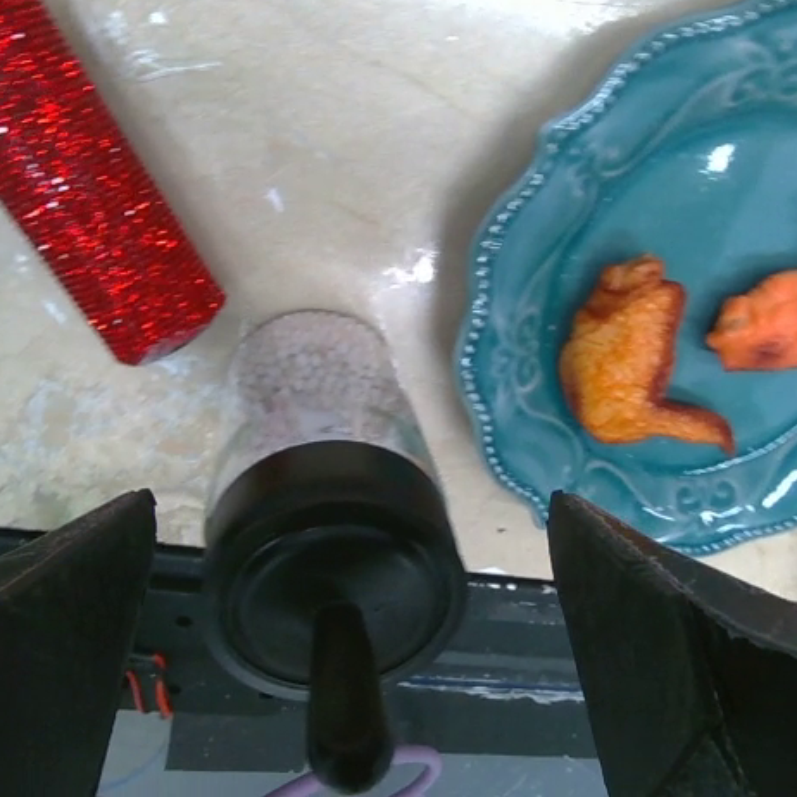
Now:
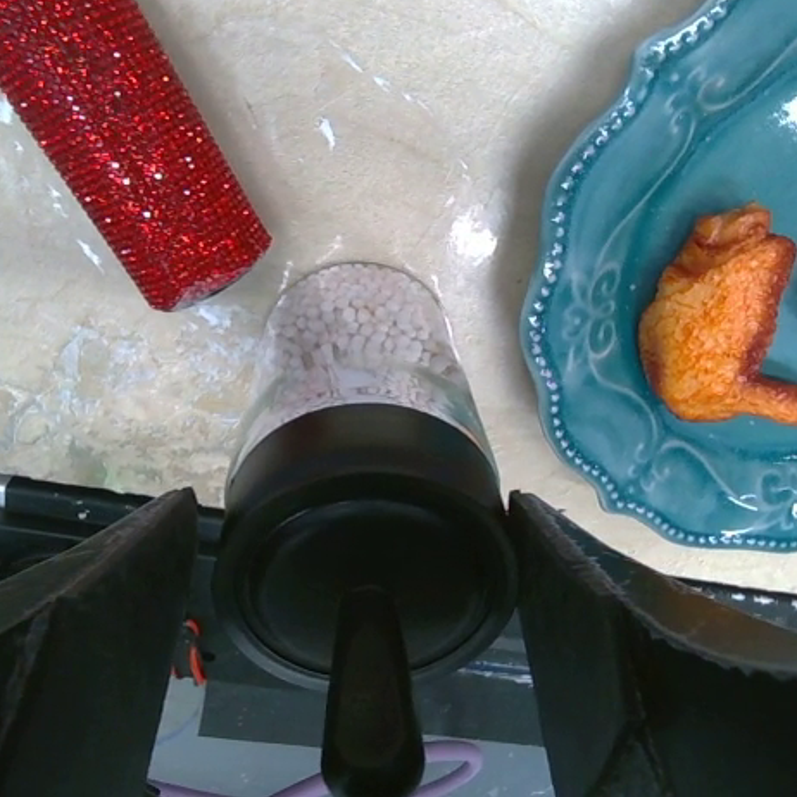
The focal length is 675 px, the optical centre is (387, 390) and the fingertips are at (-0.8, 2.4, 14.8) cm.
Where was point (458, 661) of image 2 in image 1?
[418, 666]
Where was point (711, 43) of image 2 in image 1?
[604, 123]
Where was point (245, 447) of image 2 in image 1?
[220, 486]
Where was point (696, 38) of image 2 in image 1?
[590, 119]
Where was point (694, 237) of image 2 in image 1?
[600, 284]
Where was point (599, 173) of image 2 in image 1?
[515, 232]
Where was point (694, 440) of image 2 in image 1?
[613, 460]
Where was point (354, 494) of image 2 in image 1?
[321, 521]
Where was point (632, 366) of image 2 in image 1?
[555, 397]
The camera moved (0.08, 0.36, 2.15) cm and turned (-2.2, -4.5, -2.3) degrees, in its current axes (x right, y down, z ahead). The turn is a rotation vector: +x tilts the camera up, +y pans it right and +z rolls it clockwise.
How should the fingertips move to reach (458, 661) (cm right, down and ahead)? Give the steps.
In image 1: (418, 666)
Lens distortion: small
With the camera's turn undone = (418, 666) rotated by (2.2, 4.5, 2.3) degrees = (460, 640)
Shift in y = 640 - 661 = -21 px
Pixels from centre = 640 - 390 = 250 px
Depth = (focal length * move down - pixels from centre * move ahead) / shift = (675 * 0.36 - 250 * 2.15) / (-21) = (243 - 537.5) / (-21) = -294.5 / (-21) = 14.0 cm
Right of the camera = (x - centre x) * depth / focal length = (458 - 387) * 14.0 / 675 = 1.5 cm
Down from the camera = (y - centre y) * depth / focal length = (661 - 390) * 14.0 / 675 = 5.6 cm
Offset = (right, down, depth) - fingertips = (1.5, 5.6, 14.0) - (-0.8, 2.4, 14.8) = (2.3, 3.2, -0.8) cm
Between the fingers? maybe
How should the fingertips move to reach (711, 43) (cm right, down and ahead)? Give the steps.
In image 1: (604, 123)
Lens distortion: small
With the camera's turn undone = (604, 123) rotated by (2.2, 4.5, 2.3) degrees = (680, 94)
Shift in y = 94 - 43 = 51 px
Pixels from centre = 94 - 390 = -296 px
Depth = (focal length * move down - pixels from centre * move ahead) / shift = (675 * 0.36 - (-296) * 2.15) / 51 = (243 - (-636.4)) / 51 = 879.4 / 51 = 17.2 cm
Right of the camera: about 8.4 cm
Down from the camera: about -9.0 cm
Offset = (right, down, depth) - fingertips = (8.4, -9.0, 17.2) - (-0.8, 2.4, 14.8) = (9.2, -11.4, 2.4) cm
Between the fingers? no
